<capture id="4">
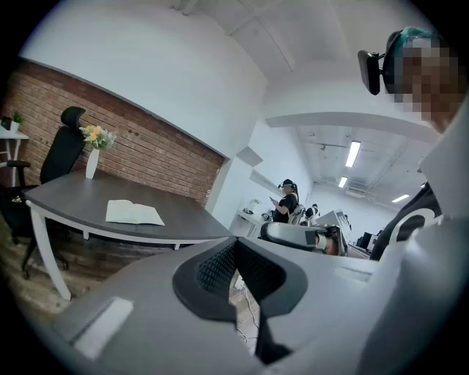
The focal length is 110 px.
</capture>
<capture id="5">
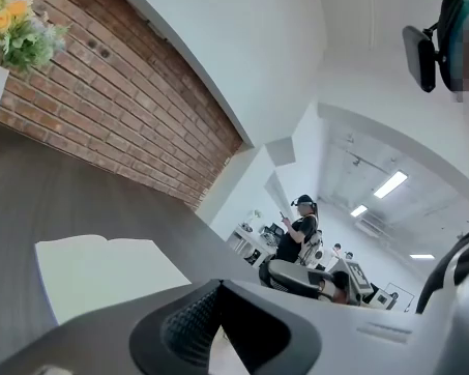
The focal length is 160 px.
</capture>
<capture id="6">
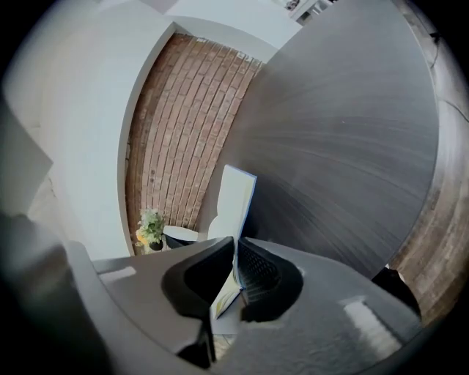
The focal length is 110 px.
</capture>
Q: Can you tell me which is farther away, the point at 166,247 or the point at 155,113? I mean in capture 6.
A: The point at 166,247, it's more distant.
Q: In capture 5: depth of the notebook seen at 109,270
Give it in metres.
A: It's 0.194 meters away.
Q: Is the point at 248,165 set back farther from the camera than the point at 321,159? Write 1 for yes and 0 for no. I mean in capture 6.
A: 1
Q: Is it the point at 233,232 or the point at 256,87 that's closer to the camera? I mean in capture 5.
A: The point at 256,87 is the nearer one.
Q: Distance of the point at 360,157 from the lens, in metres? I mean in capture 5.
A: Close to 2.687 meters.
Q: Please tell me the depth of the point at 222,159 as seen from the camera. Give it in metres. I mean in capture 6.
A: I'd estimate 0.556 meters.
